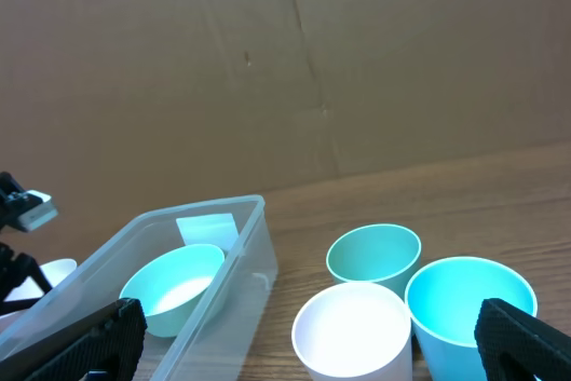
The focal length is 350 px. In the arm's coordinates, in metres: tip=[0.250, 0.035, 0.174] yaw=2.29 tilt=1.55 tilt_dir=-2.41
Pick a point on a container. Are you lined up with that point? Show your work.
Container: at (196, 358)
Going straight down, the gripper lands: below the image
Error right in the image ≈ -0.113 m
Error up in the image ≈ 0.100 m
Image right, in the arm's axes = (cos(yaw), sin(yaw)) = (cos(2.29), sin(2.29)) = (-0.659, 0.752)
Image up, in the arm's axes = (-sin(yaw), cos(yaw)) = (-0.752, -0.659)
Move = error right × image right + error up × image up = -0.113 × (-0.659, 0.752) + 0.100 × (-0.752, -0.659) = (-0.001, -0.151) m
Target = tip + move = (0.250, 0.035) + (-0.001, -0.151) = (0.249, -0.116) m
Distance to move = √((-0.001)² + (-0.151)²) = 0.151 m
Lined up (within 0.02 m)? 0.151 ≥ 0.02, so no
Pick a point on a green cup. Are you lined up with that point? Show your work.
Green cup: at (375, 255)
Going straight down, the gripper lands: below the image
Error right in the image ≈ 0.029 m
Error up in the image ≈ 0.199 m
Image right, in the arm's axes = (cos(yaw), sin(yaw)) = (cos(2.29), sin(2.29)) = (-0.659, 0.752)
Image up, in the arm's axes = (-sin(yaw), cos(yaw)) = (-0.752, -0.659)
Move = error right × image right + error up × image up = 0.029 × (-0.659, 0.752) + 0.199 × (-0.752, -0.659) = (-0.169, -0.109) m
Target = tip + move = (0.250, 0.035) + (-0.169, -0.109) = (0.081, -0.074) m
Distance to move = √((-0.169)² + (-0.109)²) = 0.201 m
Lined up (within 0.02 m)? 0.201 ≥ 0.02, so no
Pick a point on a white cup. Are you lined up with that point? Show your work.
White cup: at (353, 323)
Going straight down, the gripper lands: below the image
Error right in the image ≈ 0.002 m
Error up in the image ≈ 0.104 m
Image right, in the arm's axes = (cos(yaw), sin(yaw)) = (cos(2.29), sin(2.29)) = (-0.659, 0.752)
Image up, in the arm's axes = (-sin(yaw), cos(yaw)) = (-0.752, -0.659)
Move = error right × image right + error up × image up = 0.002 × (-0.659, 0.752) + 0.104 × (-0.752, -0.659) = (-0.080, -0.067) m
Target = tip + move = (0.250, 0.035) + (-0.080, -0.067) = (0.170, -0.032) m
Distance to move = √((-0.080)² + (-0.067)²) = 0.104 m
Lined up (within 0.02 m)? 0.104 ≥ 0.02, so no
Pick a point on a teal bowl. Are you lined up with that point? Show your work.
Teal bowl: at (171, 283)
Going straight down, the gripper lands: below the image
Error right in the image ≈ -0.220 m
Error up in the image ≈ 0.268 m
Image right, in the arm's axes = (cos(yaw), sin(yaw)) = (cos(2.29), sin(2.29)) = (-0.659, 0.752)
Image up, in the arm's axes = (-sin(yaw), cos(yaw)) = (-0.752, -0.659)
Move = error right × image right + error up × image up = -0.220 × (-0.659, 0.752) + 0.268 × (-0.752, -0.659) = (-0.057, -0.342) m
Target = tip + move = (0.250, 0.035) + (-0.057, -0.342) = (0.193, -0.307) m
Distance to move = √((-0.057)² + (-0.342)²) = 0.347 m
Lined up (within 0.02 m)? 0.347 ≥ 0.02, so no
